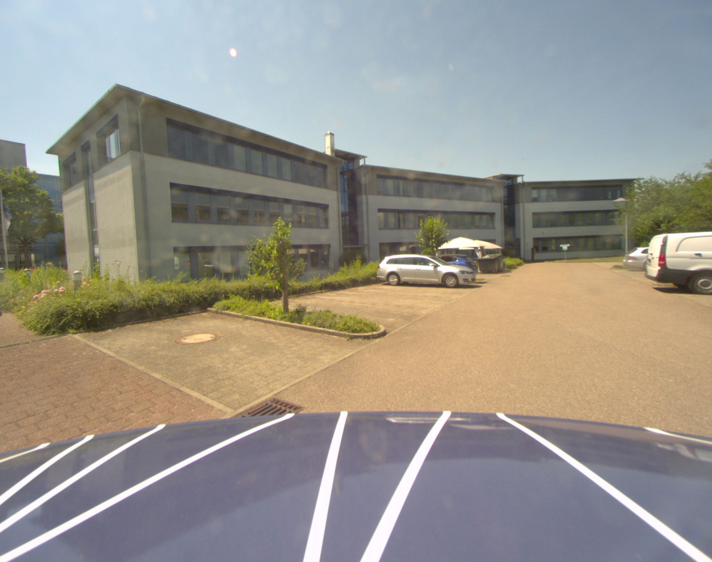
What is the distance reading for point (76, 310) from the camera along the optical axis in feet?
20.0

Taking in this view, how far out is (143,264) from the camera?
539 inches

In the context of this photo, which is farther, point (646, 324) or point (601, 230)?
point (601, 230)

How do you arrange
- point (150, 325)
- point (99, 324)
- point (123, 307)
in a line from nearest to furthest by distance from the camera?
point (99, 324) < point (123, 307) < point (150, 325)

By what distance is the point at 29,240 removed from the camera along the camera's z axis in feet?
96.4

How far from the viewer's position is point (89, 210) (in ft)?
57.9

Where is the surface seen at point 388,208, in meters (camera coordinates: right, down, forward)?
(3.03, -7.02, 28.79)

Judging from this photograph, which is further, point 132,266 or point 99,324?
point 132,266

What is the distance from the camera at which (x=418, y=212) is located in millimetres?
31090

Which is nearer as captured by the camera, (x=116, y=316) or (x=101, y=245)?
(x=116, y=316)

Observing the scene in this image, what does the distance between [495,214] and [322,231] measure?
78.5 feet

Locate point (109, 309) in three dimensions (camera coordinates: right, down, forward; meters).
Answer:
(-5.34, 0.62, 6.41)

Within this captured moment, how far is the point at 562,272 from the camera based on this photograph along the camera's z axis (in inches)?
742

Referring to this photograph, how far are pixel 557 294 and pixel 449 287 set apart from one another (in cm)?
381

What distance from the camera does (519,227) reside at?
38.9 m

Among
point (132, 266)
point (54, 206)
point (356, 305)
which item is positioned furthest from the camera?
point (54, 206)

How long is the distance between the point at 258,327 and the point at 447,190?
30.7 meters

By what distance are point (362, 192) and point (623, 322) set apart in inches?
901

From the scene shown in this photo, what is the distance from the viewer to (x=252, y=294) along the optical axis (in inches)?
380

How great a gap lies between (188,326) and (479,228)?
114 feet

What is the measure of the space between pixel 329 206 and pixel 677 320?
820 inches

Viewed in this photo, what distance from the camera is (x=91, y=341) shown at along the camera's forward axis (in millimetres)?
5952

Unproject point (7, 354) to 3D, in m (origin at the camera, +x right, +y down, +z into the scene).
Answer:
(-6.09, 1.28, 5.17)
